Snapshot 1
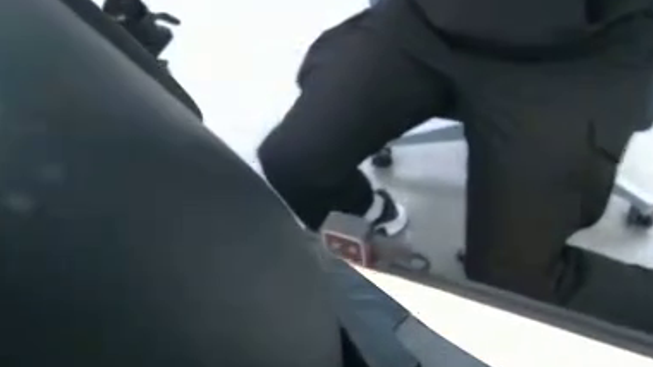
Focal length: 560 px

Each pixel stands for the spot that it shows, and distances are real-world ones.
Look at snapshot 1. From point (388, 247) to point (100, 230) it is 53.0 cm.
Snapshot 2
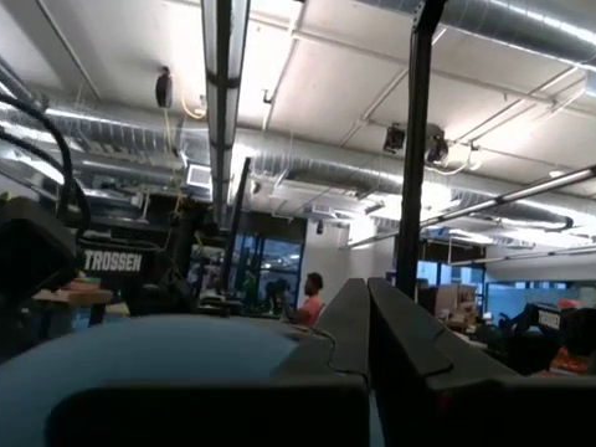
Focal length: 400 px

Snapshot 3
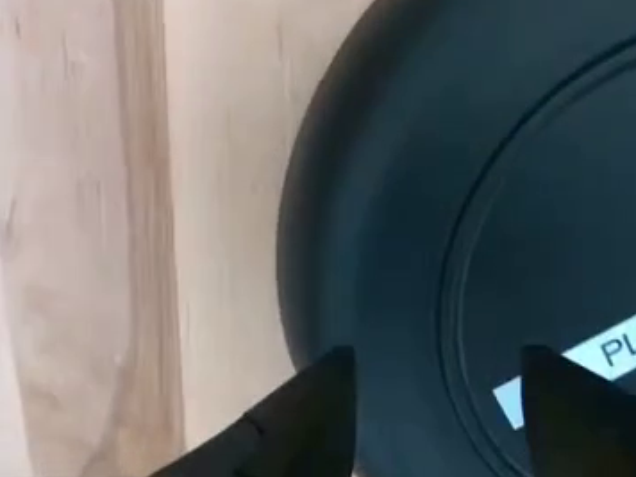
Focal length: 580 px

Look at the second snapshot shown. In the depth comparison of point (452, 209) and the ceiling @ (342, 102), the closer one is the ceiling @ (342, 102).
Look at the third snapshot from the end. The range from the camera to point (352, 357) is 6.9 cm.
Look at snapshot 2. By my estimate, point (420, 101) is 86.7 cm from the camera.
